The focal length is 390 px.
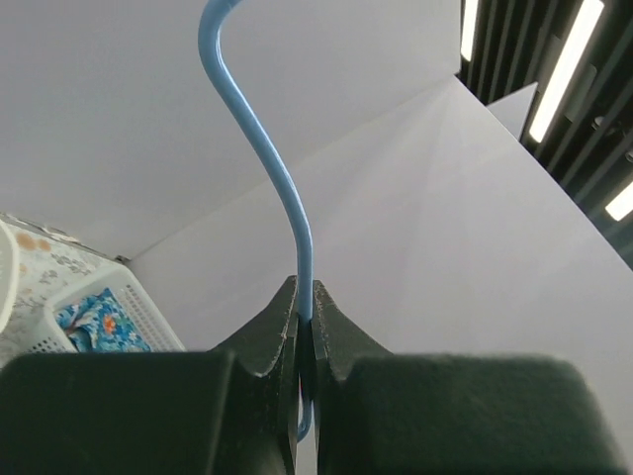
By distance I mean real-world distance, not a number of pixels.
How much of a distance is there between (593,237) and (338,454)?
35.08 inches

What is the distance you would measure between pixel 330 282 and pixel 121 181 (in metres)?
0.494

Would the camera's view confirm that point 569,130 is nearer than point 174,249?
No

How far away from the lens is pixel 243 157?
914 millimetres

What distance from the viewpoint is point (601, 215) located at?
2.718 meters

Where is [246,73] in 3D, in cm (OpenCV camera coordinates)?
(-11.6, -31.3, 72.2)

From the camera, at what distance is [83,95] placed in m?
0.626

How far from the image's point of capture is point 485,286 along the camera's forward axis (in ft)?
2.518

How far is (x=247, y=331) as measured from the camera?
93 mm

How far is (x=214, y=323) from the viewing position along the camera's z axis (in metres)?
0.911

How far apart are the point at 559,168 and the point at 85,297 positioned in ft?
10.910

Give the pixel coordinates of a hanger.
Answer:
(304, 282)

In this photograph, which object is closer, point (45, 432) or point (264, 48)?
point (45, 432)

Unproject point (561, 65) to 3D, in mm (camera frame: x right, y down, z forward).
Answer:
(1626, -1128, 2465)

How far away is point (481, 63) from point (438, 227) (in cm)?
317.0

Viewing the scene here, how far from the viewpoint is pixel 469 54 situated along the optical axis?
3382 mm

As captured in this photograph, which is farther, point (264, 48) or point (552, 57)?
point (552, 57)

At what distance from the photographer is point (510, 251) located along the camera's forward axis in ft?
2.551
